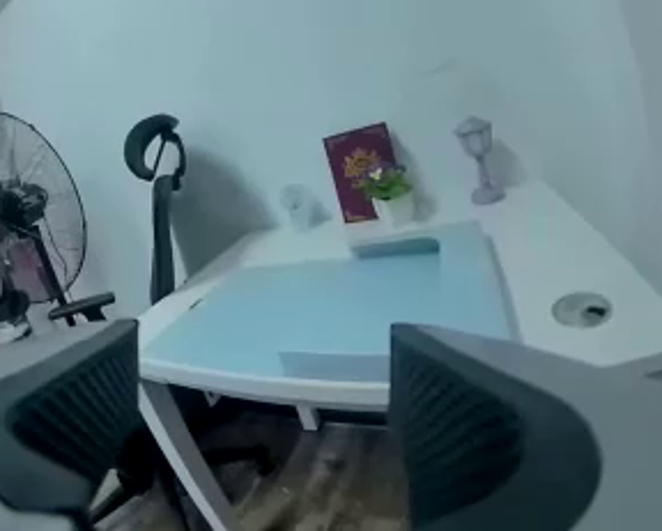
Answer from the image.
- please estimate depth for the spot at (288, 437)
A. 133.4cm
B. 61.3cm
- A.
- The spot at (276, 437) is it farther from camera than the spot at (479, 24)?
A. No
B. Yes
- B.
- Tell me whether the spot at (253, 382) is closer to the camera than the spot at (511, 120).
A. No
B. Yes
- B.
